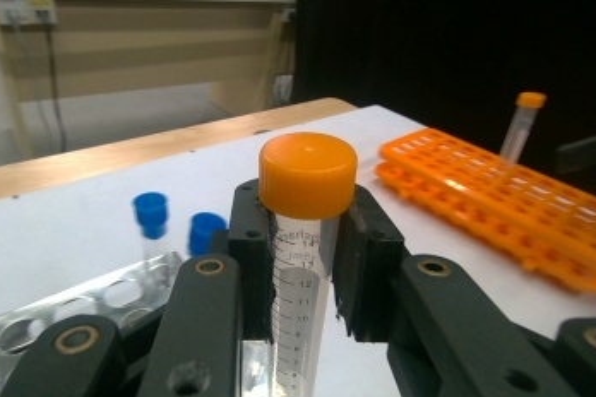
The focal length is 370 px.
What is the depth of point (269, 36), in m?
1.79
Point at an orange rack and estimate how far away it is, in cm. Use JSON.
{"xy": [554, 226], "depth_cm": 33.6}
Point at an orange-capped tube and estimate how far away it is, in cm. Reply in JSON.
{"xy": [322, 166], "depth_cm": 8.4}
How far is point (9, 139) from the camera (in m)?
1.80
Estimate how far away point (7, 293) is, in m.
0.27
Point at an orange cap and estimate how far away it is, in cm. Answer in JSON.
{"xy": [293, 195], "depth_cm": 8.6}
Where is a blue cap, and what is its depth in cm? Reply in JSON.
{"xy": [149, 202], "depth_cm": 17.6}
